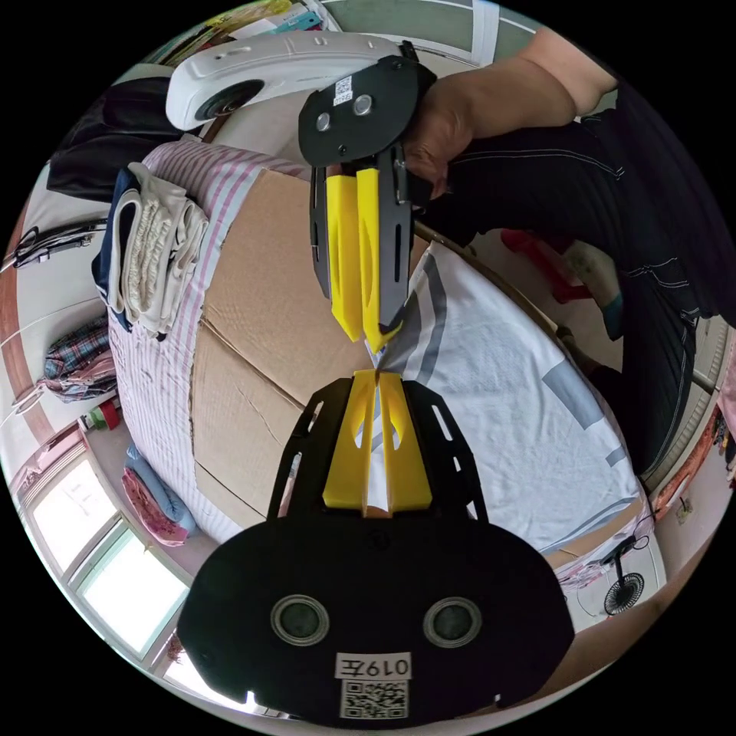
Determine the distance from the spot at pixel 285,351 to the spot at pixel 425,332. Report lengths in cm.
20.9 cm
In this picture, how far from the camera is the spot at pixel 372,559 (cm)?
4.3 cm
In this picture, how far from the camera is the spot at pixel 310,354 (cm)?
30.8 cm
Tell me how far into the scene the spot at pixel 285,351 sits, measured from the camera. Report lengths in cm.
31.6 cm
